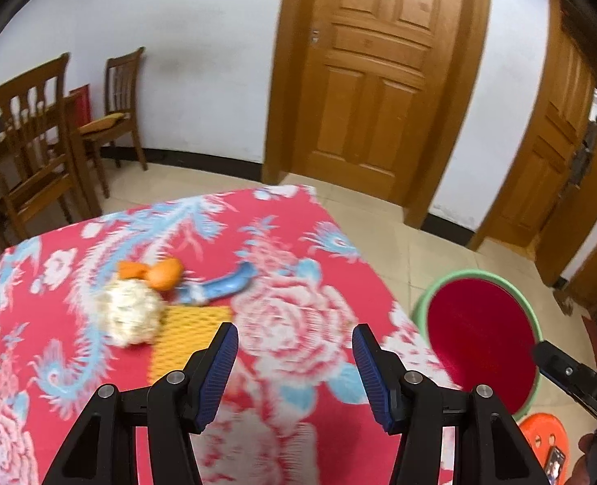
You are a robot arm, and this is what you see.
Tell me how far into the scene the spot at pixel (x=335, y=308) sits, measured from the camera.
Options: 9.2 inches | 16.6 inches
9.2 inches

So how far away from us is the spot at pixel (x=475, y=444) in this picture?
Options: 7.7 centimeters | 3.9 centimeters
3.9 centimeters

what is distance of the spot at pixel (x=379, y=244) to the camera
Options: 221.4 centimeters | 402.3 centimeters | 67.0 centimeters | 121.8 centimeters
121.8 centimeters

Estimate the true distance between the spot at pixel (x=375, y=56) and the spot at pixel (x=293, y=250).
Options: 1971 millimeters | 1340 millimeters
1340 millimeters

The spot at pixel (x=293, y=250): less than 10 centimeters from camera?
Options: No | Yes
No

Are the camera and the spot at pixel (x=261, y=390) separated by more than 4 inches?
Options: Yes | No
Yes

